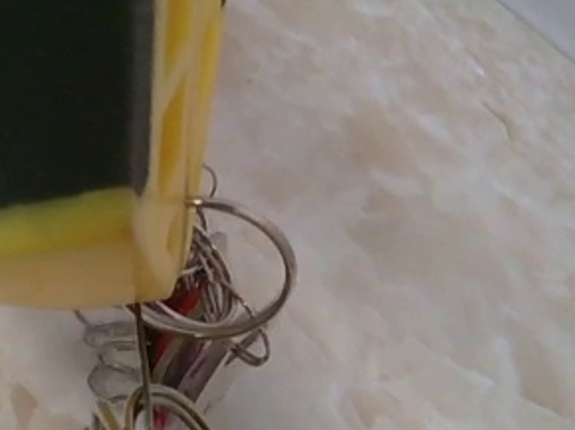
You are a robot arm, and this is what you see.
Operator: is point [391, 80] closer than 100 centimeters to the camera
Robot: Yes
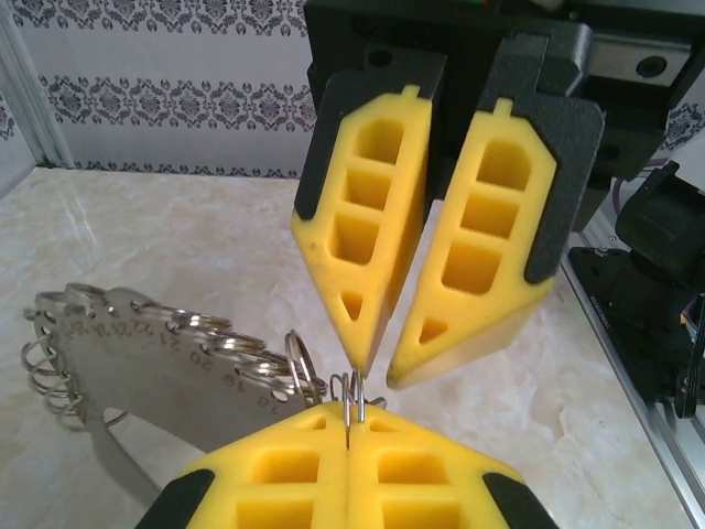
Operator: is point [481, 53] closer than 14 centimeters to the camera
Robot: Yes
